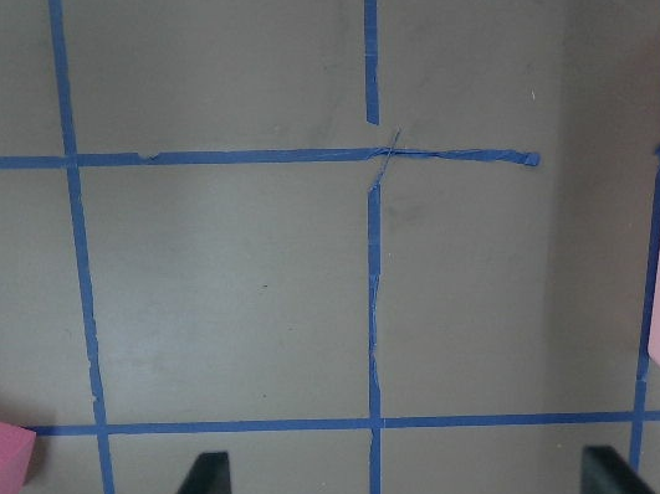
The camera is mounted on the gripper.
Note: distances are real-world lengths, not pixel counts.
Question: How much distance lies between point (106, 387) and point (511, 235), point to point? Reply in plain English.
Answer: Between point (106, 387) and point (511, 235), the distance is 371 millimeters.

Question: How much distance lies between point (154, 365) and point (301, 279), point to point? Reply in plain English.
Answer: Between point (154, 365) and point (301, 279), the distance is 148 millimeters.

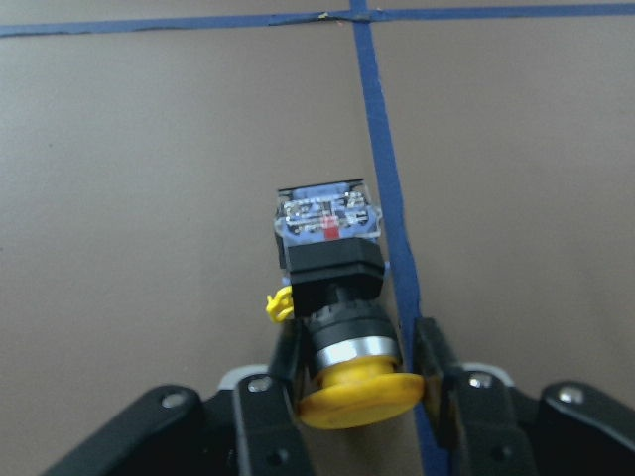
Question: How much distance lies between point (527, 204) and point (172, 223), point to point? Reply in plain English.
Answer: Between point (527, 204) and point (172, 223), the distance is 149 millimeters.

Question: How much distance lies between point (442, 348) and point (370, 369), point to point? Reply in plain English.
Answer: Between point (442, 348) and point (370, 369), the distance is 21 millimeters.

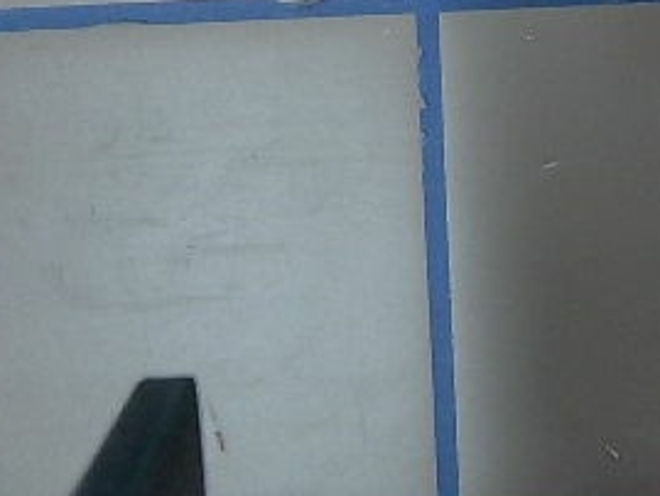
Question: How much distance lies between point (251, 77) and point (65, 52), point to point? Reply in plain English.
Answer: Between point (251, 77) and point (65, 52), the distance is 80 millimeters.

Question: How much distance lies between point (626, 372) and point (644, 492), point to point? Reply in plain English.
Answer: Between point (626, 372) and point (644, 492), the distance is 57 millimeters.

